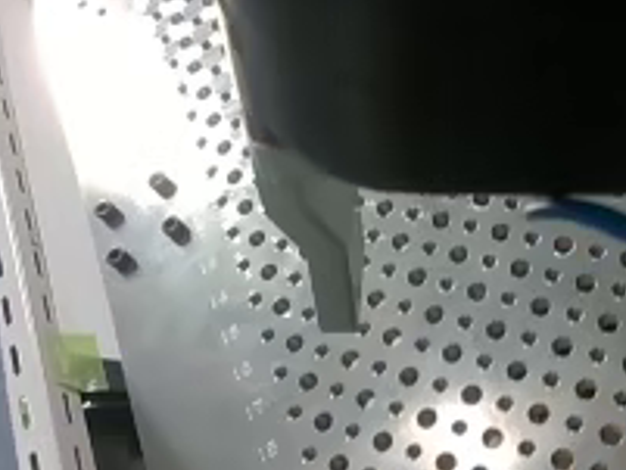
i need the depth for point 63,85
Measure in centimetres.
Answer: 55.1 cm
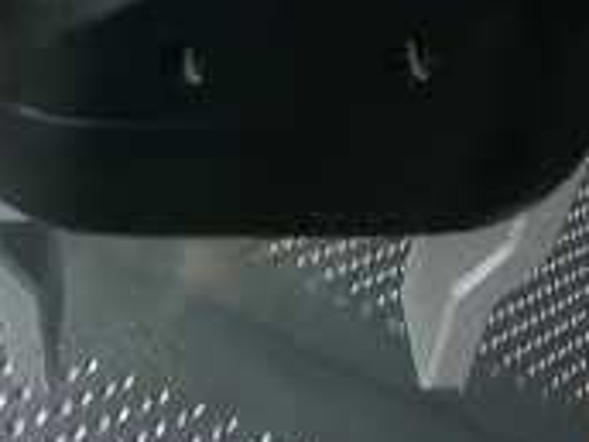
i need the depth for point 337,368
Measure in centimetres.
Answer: 59.2 cm
